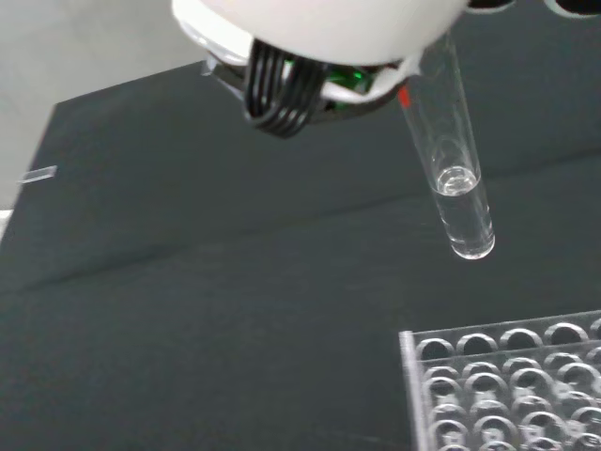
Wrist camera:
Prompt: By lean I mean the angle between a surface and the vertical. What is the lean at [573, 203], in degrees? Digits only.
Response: 90

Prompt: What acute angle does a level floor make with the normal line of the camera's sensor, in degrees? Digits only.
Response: 46

